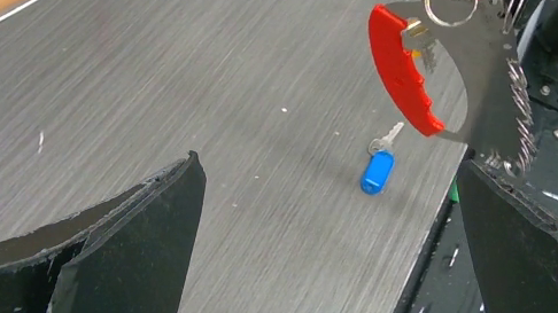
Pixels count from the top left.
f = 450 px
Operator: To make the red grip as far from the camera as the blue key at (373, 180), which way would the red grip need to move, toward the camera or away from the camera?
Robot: away from the camera
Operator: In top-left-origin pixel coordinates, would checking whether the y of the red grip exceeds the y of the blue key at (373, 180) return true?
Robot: no
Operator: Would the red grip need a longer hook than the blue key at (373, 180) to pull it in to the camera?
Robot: no
